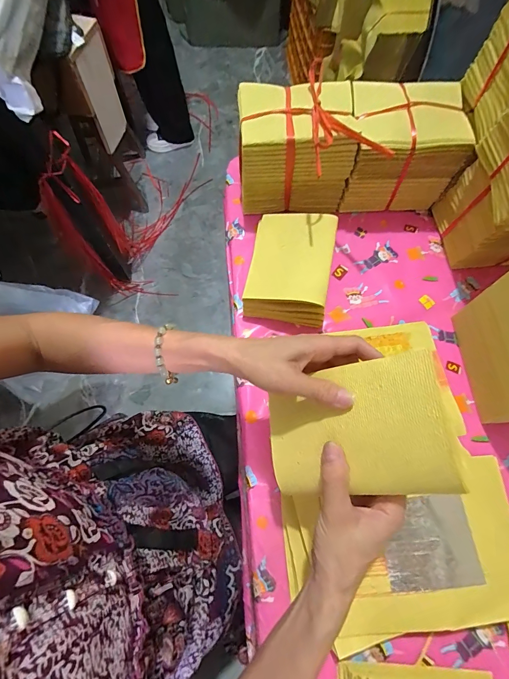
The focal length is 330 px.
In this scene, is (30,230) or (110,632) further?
(30,230)

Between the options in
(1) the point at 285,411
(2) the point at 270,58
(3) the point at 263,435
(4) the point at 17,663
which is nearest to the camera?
(4) the point at 17,663

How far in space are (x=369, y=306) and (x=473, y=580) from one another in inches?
13.91

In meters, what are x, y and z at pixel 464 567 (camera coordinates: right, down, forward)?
(0.230, 0.250, 0.358)

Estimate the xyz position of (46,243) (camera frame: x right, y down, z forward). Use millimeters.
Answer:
(-747, -347, 1174)

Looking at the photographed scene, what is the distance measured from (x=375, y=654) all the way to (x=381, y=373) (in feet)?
1.07

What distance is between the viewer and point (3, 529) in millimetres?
203

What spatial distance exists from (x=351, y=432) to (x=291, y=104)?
443 mm

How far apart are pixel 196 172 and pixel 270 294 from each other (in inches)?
53.80

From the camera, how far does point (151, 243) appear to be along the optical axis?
1429mm

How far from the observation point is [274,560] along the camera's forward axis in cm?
38.5

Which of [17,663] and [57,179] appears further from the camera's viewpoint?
[57,179]

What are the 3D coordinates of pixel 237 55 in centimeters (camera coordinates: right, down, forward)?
(-9.1, -153.6, 176.7)

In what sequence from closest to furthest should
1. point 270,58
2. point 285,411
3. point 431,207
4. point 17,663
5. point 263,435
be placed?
point 17,663
point 285,411
point 263,435
point 431,207
point 270,58

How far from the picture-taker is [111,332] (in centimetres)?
32.8

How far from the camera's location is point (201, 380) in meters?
1.21

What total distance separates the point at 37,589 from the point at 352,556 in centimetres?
22.6

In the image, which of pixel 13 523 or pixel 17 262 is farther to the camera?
pixel 17 262

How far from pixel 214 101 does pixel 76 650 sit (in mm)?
2215

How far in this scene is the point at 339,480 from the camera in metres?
0.27

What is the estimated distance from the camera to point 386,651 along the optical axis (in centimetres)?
35.4

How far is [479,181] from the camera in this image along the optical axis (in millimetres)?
458

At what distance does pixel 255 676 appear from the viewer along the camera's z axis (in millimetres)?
270
